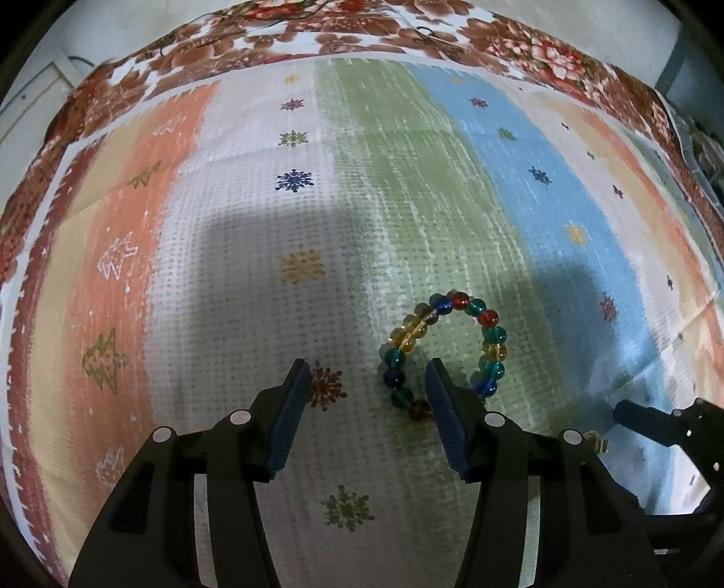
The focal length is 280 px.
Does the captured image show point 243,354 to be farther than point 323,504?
Yes

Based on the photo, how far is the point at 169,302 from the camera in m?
0.12

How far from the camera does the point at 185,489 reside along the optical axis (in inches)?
1.97

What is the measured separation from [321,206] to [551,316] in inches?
5.81

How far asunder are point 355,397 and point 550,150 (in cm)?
28.3

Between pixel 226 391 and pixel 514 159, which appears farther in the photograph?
pixel 514 159

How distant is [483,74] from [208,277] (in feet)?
1.41

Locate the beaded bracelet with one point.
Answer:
(446, 350)

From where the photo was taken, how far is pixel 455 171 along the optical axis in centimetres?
17.2

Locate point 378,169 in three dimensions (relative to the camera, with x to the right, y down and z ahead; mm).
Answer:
(7, -84, 167)

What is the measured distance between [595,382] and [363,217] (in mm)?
171

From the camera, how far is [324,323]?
12.6cm

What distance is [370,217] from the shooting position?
5.92 inches

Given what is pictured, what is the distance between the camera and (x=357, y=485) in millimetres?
99

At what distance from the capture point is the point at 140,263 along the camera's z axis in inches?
5.11

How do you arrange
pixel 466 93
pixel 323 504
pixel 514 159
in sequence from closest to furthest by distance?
pixel 323 504 < pixel 514 159 < pixel 466 93

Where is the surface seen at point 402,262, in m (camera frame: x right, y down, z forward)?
(0.018, -0.018, 0.141)

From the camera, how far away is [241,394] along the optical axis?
4.34 inches
